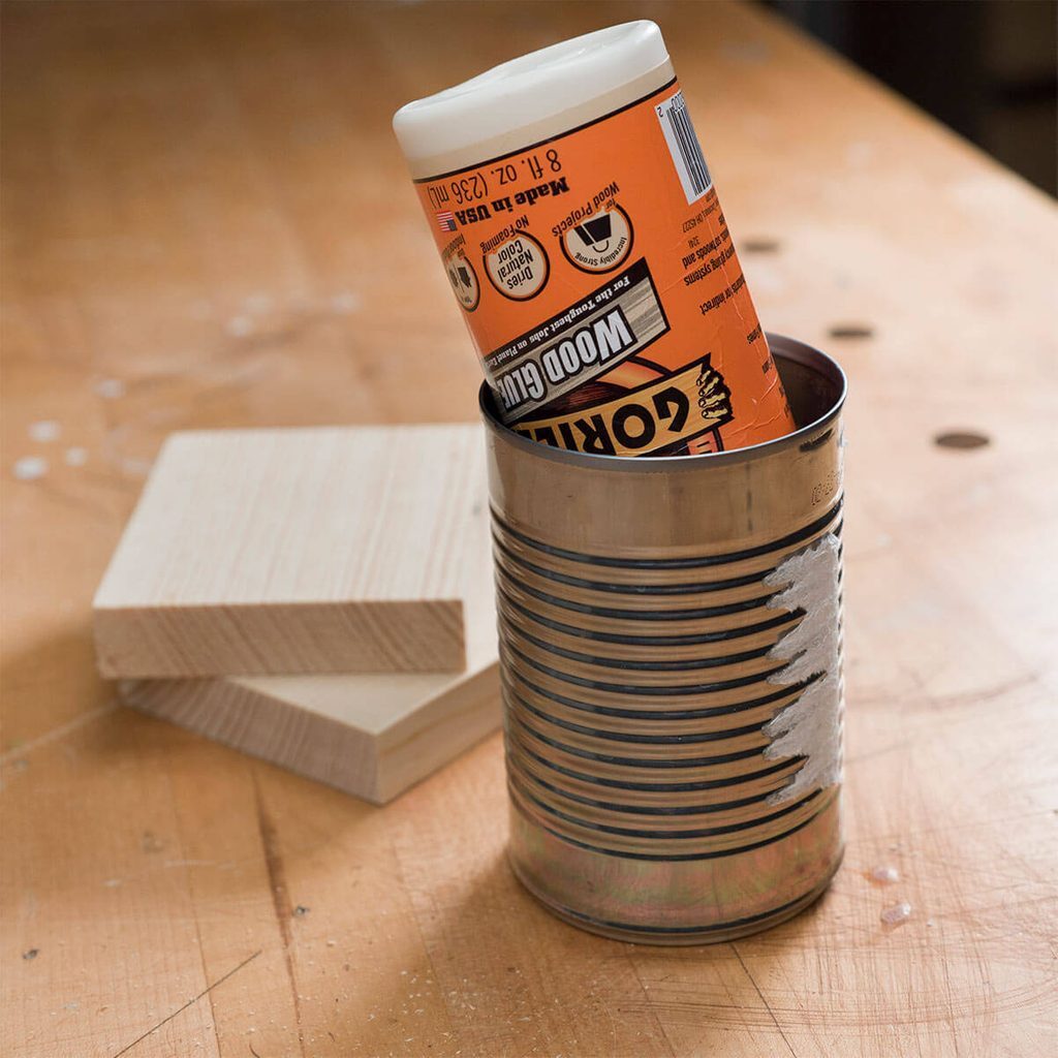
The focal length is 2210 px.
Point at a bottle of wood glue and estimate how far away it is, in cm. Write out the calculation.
Position in the image: (593, 253)
Edges: (501, 66), (692, 453)
Size in pixels = sqrt((692 - 501)**2 + (453 - 66)**2) = 432 px
Physical size ~ 8.8 cm
Depth = focal length * physical size / size in pixels = 2210 * 8.8 / 432 = 45.0 cm
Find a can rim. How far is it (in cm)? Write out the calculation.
Position in the image: (688, 461)
Edges: (497, 436), (846, 392)
Size in pixels = sqrt((846 - 497)**2 + (436 - 392)**2) = 352 px
Physical size ~ 7.4 cm
Depth = focal length * physical size / size in pixels = 2210 * 7.4 / 352 = 46.5 cm
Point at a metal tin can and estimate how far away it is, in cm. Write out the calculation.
Position in the image: (672, 674)
Edges: (659, 940), (769, 336)
Size in pixels = sqrt((769 - 659)**2 + (940 - 336)**2) = 614 px
Physical size ~ 13.4 cm
Depth = focal length * physical size / size in pixels = 2210 * 13.4 / 614 = 48.2 cm
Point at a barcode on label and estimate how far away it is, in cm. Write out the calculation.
Position in the image: (684, 147)
Edges: (668, 97), (701, 196)
Size in pixels = sqrt((701 - 668)**2 + (196 - 97)**2) = 104 px
Physical size ~ 2.1 cm
Depth = focal length * physical size / size in pixels = 2210 * 2.1 / 104 = 44.6 cm
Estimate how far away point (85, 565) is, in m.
0.68
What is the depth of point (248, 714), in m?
0.58
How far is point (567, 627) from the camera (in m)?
0.48
